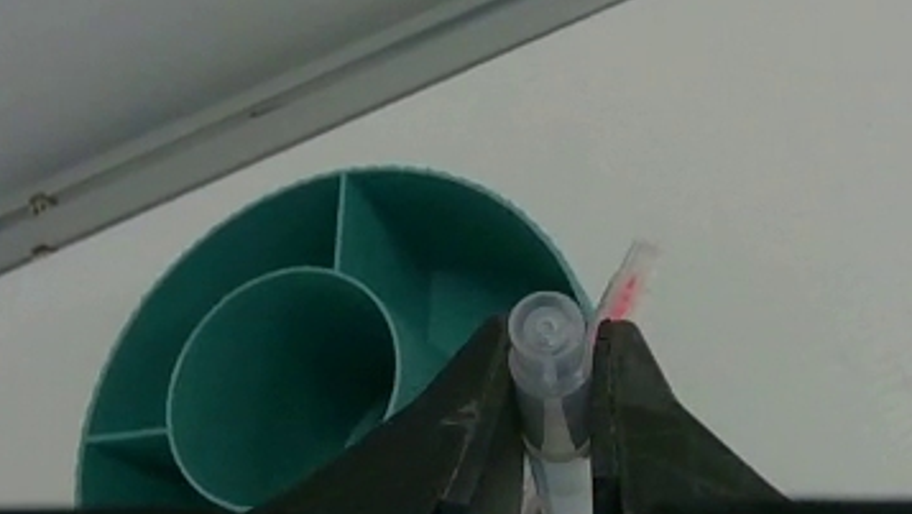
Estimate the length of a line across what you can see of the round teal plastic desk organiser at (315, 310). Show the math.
Real span ≈ 13.6 cm
Edge pixels: (80, 463), (504, 201)
Span in pixels = sqrt((504 - 80)^2 + (463 - 201)^2) = 498 px
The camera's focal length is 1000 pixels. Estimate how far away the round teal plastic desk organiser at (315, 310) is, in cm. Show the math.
Distance from the camera = focal length * real span / span in pixels = 1000 * 13.6 / 498 = 27.3 cm
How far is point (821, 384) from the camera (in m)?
0.330
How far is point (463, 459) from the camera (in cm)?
9.3
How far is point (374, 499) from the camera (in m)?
0.082
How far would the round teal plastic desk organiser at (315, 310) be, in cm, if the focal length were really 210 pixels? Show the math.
Distance from the camera = focal length * real span / span in pixels = 210 * 13.6 / 498 = 5.7 cm
